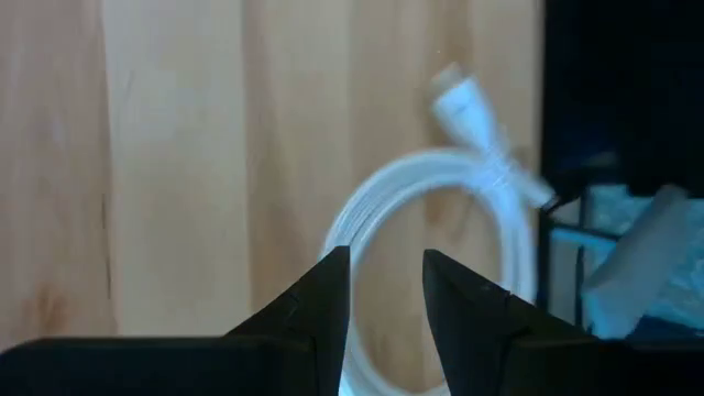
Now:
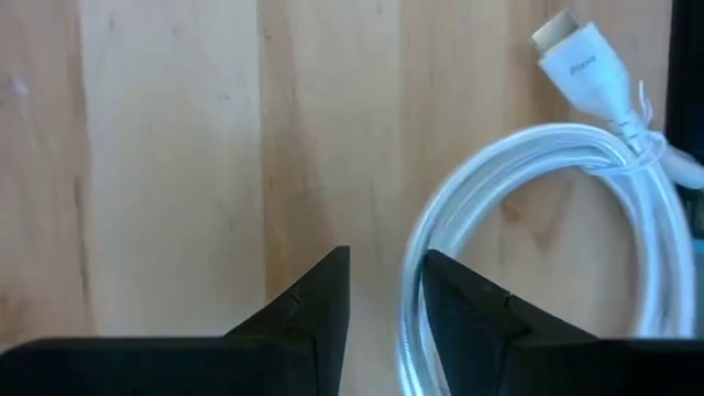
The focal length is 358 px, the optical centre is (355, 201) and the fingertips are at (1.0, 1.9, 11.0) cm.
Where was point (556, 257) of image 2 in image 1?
[462, 254]
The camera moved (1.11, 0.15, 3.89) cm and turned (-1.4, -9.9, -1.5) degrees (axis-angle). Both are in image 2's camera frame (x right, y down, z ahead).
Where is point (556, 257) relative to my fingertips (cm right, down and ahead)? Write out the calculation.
In image 1: (462, 254)
Lens distortion: small
Without the rotation = (462, 254) rotated by (1.4, 9.9, 1.5) degrees = (532, 252)
Disparity in x = 532 - 556 = -24 px
Pixels from centre = 532 - 355 = 177 px
Depth = (focal length * move right - pixels from centre * move ahead) / disparity = (358 * 1.11 - 177 * 3.89) / (-24) = (397.38 - 688.53) / (-24) = -291.15 / (-24) = 12.1 cm
Right of the camera = (x - centre x) * depth / focal length = (556 - 355) * 12.1 / 358 = 6.8 cm
Down from the camera = (y - centre y) * depth / focal length = (257 - 201) * 12.1 / 358 = 1.9 cm
From the fingertips = (right, down, depth) - fingertips = (6.8, 1.9, 12.1) - (1.0, 1.9, 11.0) = (5.8, 0.0, 1.1) cm
If I closed now, would that point be between the fingertips? no
